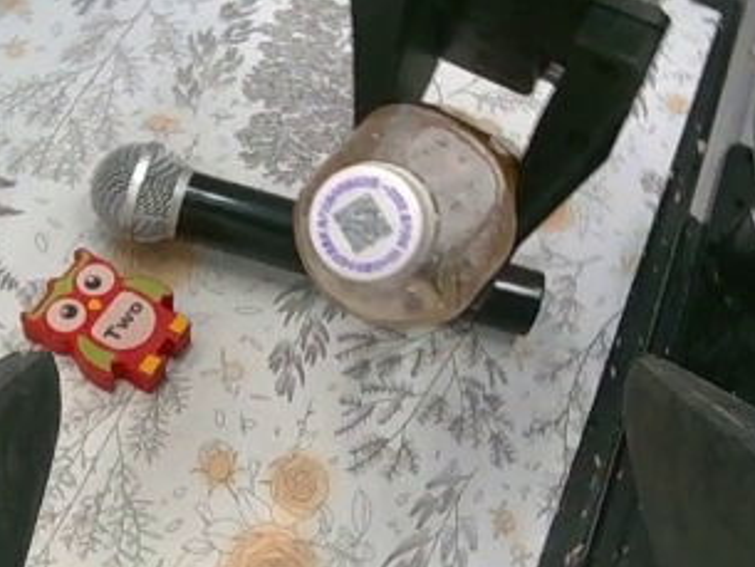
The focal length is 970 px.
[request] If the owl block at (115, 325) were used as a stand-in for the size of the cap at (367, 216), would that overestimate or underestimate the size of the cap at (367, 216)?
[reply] Overestimate.
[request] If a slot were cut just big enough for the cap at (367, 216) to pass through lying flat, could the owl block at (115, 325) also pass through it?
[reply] No.
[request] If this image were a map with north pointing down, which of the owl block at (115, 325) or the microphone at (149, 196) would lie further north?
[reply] The owl block.
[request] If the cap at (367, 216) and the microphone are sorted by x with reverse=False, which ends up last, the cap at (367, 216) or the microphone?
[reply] The cap.
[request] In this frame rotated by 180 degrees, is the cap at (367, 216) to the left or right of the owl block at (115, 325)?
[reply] Left.
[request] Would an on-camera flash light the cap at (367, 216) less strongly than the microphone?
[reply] No.
